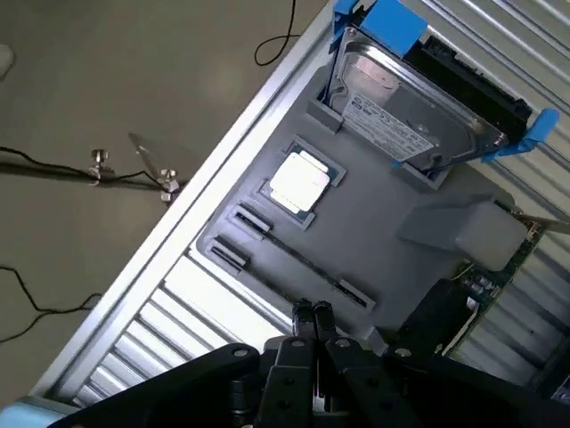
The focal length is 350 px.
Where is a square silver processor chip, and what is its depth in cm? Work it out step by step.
Position in the image: (299, 182)
Edges: (283, 205), (316, 159)
Span in pixels = √((316 − 283)² + (205 − 159)²) = 57 px
Real span ≈ 4.9 cm
Depth = focal length × real span ÷ span in pixels = 350 × 4.9 ÷ 57 = 30.1 cm
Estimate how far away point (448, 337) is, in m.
0.240
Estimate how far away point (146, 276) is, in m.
0.334
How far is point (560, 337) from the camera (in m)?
0.319
